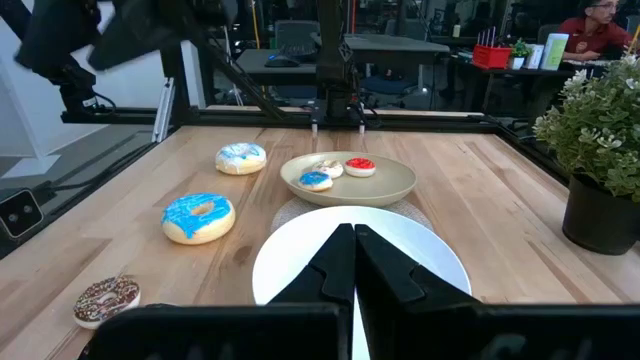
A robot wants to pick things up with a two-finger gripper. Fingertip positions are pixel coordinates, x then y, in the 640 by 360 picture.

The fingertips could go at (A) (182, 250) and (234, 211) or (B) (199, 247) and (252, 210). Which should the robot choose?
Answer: A

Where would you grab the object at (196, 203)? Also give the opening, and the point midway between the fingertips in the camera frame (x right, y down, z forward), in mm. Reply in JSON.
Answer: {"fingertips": [[160, 233], [238, 217]], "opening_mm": 90, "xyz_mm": [-150, 52, 391]}

